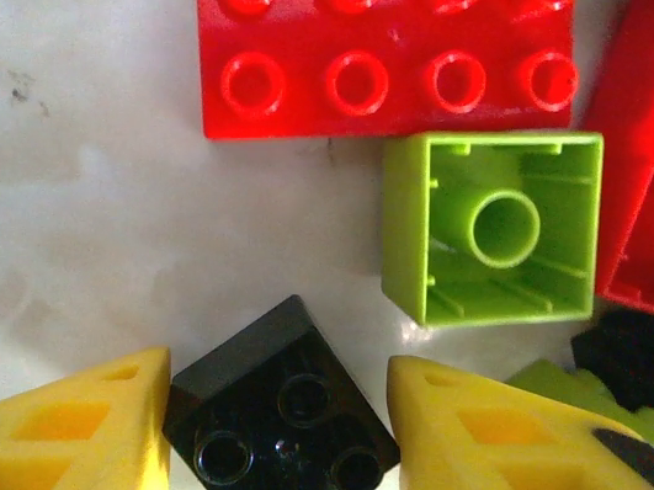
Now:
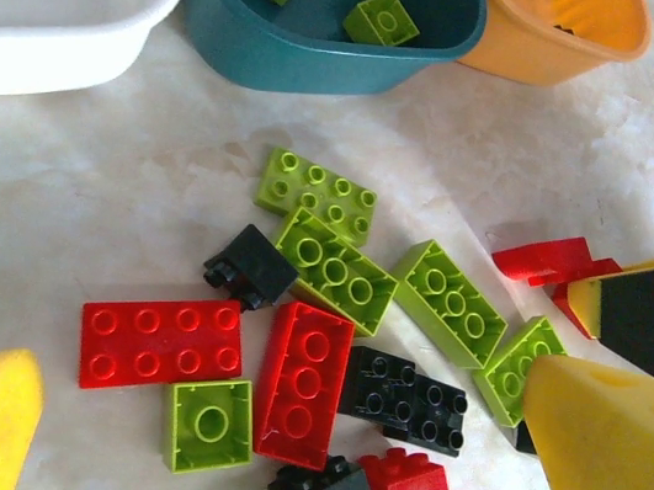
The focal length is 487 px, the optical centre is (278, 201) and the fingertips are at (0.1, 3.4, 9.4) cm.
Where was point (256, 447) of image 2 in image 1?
[603, 283]
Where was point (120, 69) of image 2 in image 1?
out of view
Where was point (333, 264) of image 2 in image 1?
out of view
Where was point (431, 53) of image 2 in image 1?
out of view
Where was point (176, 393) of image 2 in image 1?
[428, 157]
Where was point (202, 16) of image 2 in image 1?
out of view
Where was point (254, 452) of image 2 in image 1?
[597, 293]
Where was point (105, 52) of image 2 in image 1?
out of view
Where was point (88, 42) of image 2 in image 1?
out of view
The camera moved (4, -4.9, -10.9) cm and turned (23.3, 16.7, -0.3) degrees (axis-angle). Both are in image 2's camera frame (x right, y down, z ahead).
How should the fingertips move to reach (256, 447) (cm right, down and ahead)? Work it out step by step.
Match in image 1: (603, 283)
Lens distortion: small
Corrected for the turn = (603, 283) rotated by (-23.3, -16.7, 0.3) degrees = (458, 487)
Disparity in x = 458 − 256 = 202 px
Pixels from centre = 458 − 278 = 180 px
Depth = (focal length × move right − pixels from centre × move ahead) / disparity = (487 × 4 − 180 × (-10.9)) / 202 = (1948 − (-1962)) / 202 = 3910 / 202 = 19.4 cm
Right of the camera = (x − centre x) × depth / focal length = (256 − 278) × 19.4 / 487 = -0.9 cm
Down from the camera = (y − centre y) × depth / focal length = (447 − 201) × 19.4 / 487 = 9.8 cm
Offset = (right, down, depth) − fingertips = (-0.9, 9.8, 19.4) − (0.1, 3.4, 9.4) = (-1.0, 6.4, 10.0) cm
Between the fingers? no
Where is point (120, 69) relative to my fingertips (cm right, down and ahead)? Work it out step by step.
Match in image 1: out of view, so can't triangulate
Depth ≈ 22.3 cm
Right of the camera = (x − centre x) × depth / focal length = (120 − 278) × 22.3 / 487 = -7.2 cm
Down from the camera = (y − centre y) × depth / focal length = (69 − 201) × 22.3 / 487 = -6.0 cm
Offset = (right, down, depth) − fingertips = (-7.2, -6.0, 22.3) − (0.1, 3.4, 9.4) = (-7.3, -9.4, 12.9) cm
Between the fingers? no
